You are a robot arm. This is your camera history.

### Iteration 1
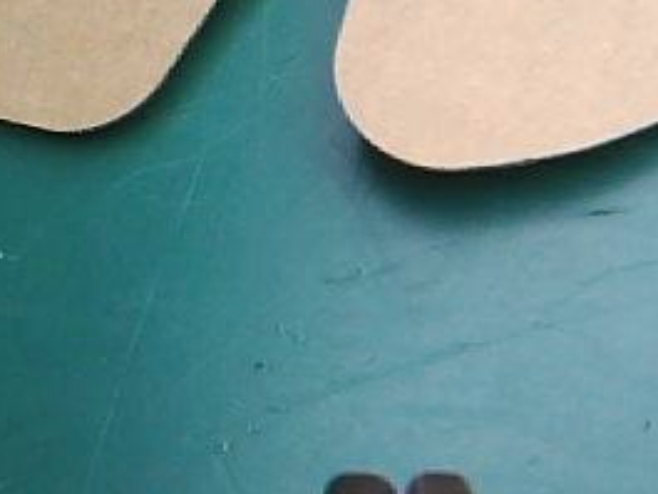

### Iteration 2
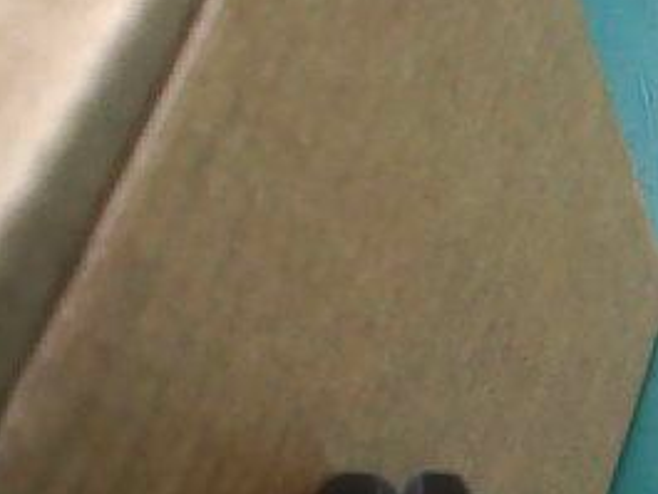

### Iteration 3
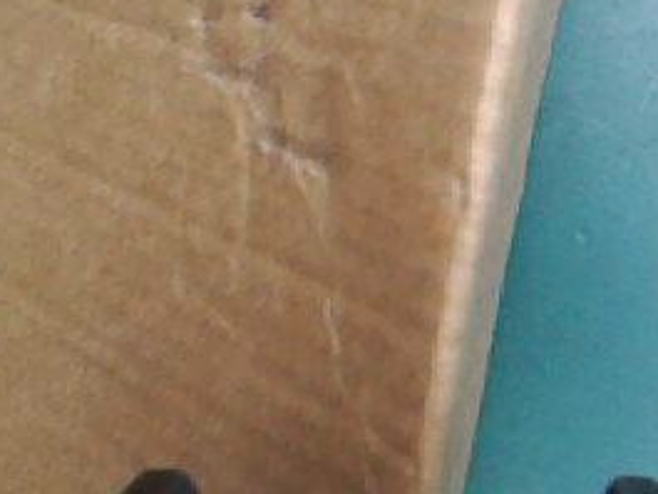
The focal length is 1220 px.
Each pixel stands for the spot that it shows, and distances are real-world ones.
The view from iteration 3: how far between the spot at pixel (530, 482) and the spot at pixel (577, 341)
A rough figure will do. Around 0.03 m, point to point.
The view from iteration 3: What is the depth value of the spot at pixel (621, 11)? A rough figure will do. 0.23 m.
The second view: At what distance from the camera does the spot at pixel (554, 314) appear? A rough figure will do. Roughly 0.18 m from the viewpoint.
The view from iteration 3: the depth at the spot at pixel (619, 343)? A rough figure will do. About 0.24 m from the camera.
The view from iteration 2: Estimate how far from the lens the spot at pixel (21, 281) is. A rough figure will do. About 0.08 m.
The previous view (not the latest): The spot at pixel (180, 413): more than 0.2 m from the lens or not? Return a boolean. False
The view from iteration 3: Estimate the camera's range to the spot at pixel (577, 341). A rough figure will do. It's about 0.24 m away.
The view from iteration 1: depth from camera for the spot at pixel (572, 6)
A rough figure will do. 0.22 m from the camera.
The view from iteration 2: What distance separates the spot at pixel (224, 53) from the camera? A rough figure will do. Roughly 0.09 m from the viewpoint.
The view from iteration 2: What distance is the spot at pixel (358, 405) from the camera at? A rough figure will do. 0.12 m or so.
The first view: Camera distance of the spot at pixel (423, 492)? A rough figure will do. 0.11 m or so.
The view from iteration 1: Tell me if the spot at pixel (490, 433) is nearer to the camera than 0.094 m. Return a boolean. False
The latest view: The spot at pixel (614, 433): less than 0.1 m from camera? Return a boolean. False
